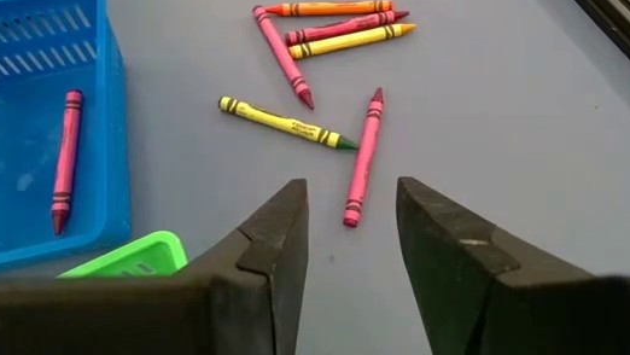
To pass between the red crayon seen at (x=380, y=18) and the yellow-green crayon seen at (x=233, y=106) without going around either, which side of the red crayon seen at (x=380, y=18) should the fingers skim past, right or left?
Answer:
left
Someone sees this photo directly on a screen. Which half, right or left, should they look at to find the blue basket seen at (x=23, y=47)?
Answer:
left
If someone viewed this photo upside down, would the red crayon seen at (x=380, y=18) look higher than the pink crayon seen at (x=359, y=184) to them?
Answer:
no
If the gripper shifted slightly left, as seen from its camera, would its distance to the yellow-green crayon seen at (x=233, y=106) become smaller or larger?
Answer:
smaller
